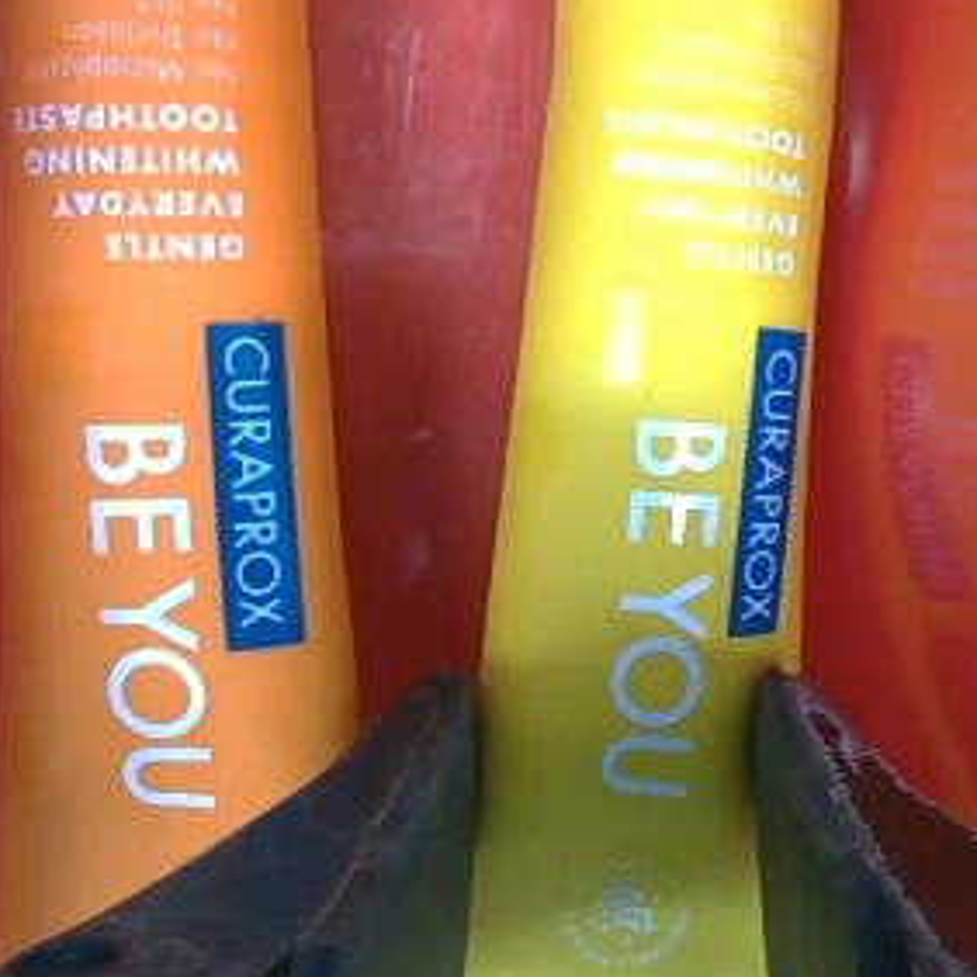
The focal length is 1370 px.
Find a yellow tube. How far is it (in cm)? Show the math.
Position in the image: (646, 597)
Endpoints: (518, 395), (802, 410)
Span in the image = sqrt((802 - 518)**2 + (410 - 395)**2) = 284 px
Actual span ~ 2.9 cm
Depth = focal length * actual span / span in the image = 1370 * 2.9 / 284 = 14.0 cm
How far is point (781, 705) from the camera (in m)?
0.132
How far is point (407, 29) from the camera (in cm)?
15.7
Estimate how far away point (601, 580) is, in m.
0.137
